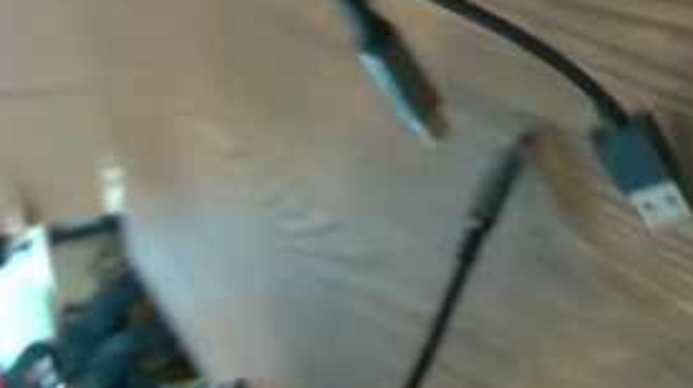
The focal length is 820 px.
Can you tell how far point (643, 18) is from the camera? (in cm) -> 19 cm
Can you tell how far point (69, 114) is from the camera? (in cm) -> 93 cm
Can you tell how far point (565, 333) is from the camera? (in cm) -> 25 cm
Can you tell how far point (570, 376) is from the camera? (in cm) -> 25 cm
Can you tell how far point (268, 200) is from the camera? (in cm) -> 49 cm
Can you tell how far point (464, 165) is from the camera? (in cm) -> 28 cm
